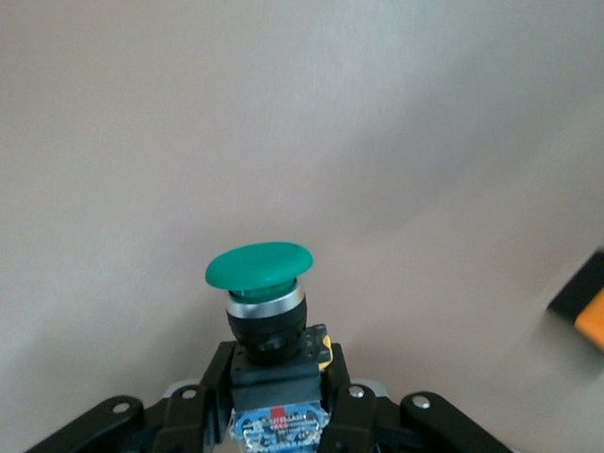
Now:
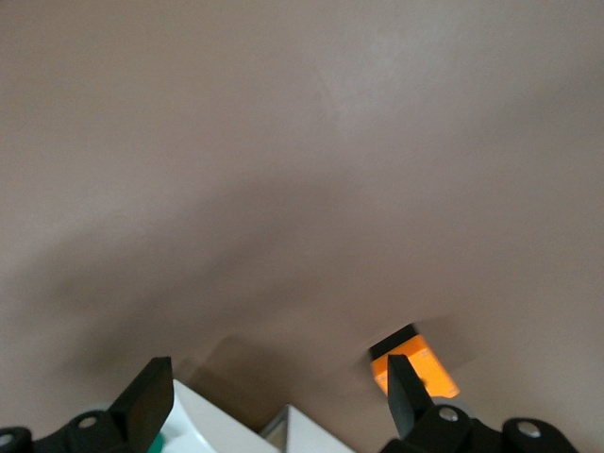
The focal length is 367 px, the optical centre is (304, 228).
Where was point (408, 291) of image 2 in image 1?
[581, 202]
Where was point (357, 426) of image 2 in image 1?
[556, 432]
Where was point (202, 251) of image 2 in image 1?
[267, 231]
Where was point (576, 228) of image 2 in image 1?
out of view
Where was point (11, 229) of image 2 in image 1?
out of view
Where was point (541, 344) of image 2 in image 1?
out of view
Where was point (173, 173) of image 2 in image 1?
[192, 118]
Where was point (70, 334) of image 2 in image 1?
hidden
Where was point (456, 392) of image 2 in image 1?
out of view
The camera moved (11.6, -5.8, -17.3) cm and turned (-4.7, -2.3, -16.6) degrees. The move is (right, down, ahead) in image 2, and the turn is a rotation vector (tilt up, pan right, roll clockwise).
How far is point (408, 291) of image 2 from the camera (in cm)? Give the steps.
In image 1: (581, 202)
Lens distortion: small
Without the rotation = (581, 202) rotated by (4.7, 2.3, 16.6) degrees = (605, 256)
Parallax in x = 605 - 408 = 197 px
Pixels from centre = 605 - 304 = 301 px
Depth = (focal length · move right - pixels from centre · move ahead) / parallax = (367 · 11.6 - 301 · (-17.3)) / 197 = (4257.2 - (-5207.3)) / 197 = 9464.5 / 197 = 48.0 cm
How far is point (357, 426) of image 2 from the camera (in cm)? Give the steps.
In image 1: (556, 432)
Lens distortion: small
Without the rotation = (556, 432) rotated by (4.7, 2.3, 16.6) degrees = (501, 462)
Parallax in x = 501 - 357 = 144 px
Pixels from centre = 501 - 304 = 197 px
Depth = (focal length · move right - pixels from centre · move ahead) / parallax = (367 · 11.6 - 197 · (-17.3)) / 144 = (4257.2 - (-3408.1)) / 144 = 7665.3 / 144 = 53.2 cm
